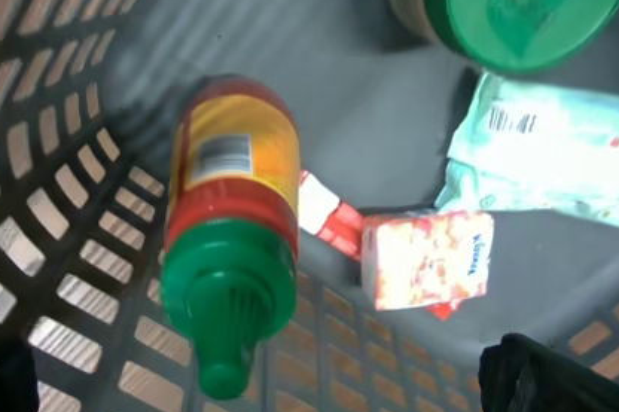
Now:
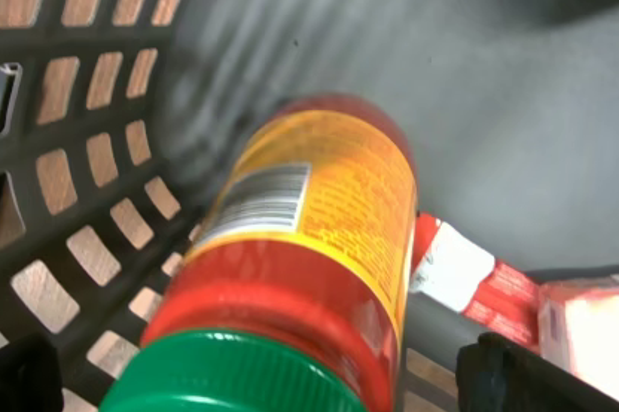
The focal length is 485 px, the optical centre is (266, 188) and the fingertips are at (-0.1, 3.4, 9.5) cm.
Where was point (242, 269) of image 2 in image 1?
[231, 193]
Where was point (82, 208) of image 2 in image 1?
[62, 150]
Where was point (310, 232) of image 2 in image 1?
[260, 175]
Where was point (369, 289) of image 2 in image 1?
[290, 207]
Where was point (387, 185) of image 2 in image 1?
[289, 150]
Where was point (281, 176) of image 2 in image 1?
[234, 141]
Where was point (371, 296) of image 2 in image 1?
[291, 210]
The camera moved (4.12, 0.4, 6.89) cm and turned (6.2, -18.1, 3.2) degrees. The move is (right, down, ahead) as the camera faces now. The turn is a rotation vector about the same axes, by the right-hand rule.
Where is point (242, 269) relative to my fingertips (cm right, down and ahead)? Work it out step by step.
Match in image 1: (231, 193)
Lens distortion: small
With the camera's turn undone = (231, 193) rotated by (-6.2, 18.1, -3.2) degrees = (389, 245)
Shift in x = 389 − 242 = 147 px
Pixels from centre = 389 − 266 = 123 px
Depth = (focal length × move right − pixels from centre × move ahead) / shift = (485 × 4.12 − 123 × 6.89) / 147 = (1998.2 − 847.47) / 147 = 1150.73 / 147 = 7.8 cm
Right of the camera = (x − centre x) × depth / focal length = (242 − 266) × 7.8 / 485 = -0.4 cm
Down from the camera = (y − centre y) × depth / focal length = (269 − 188) × 7.8 / 485 = 1.3 cm
Offset = (right, down, depth) − fingertips = (-0.4, 1.3, 7.8) − (-0.1, 3.4, 9.5) = (-0.3, -2.1, -1.7) cm
Between the fingers? no
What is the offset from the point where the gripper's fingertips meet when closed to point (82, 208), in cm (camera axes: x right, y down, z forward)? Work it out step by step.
Match in image 1: (62, 150)
Lens distortion: small
With the camera's turn undone = (62, 150) rotated by (-6.2, 18.1, -3.2) degrees = (226, 210)
Shift in x = 226 − 82 = 144 px
Pixels from centre = 226 − 266 = -40 px
Depth = (focal length × move right − pixels from centre × move ahead) / shift = (485 × 4.12 − (-40) × 6.89) / 144 = (1998.2 − (-275.6)) / 144 = 2273.8 / 144 = 15.8 cm
Right of the camera = (x − centre x) × depth / focal length = (82 − 266) × 15.8 / 485 = -6.0 cm
Down from the camera = (y − centre y) × depth / focal length = (208 − 188) × 15.8 / 485 = 0.7 cm
Offset = (right, down, depth) − fingertips = (-6.0, 0.7, 15.8) − (-0.1, 3.4, 9.5) = (-5.9, -2.7, 6.3) cm
Between the fingers? no
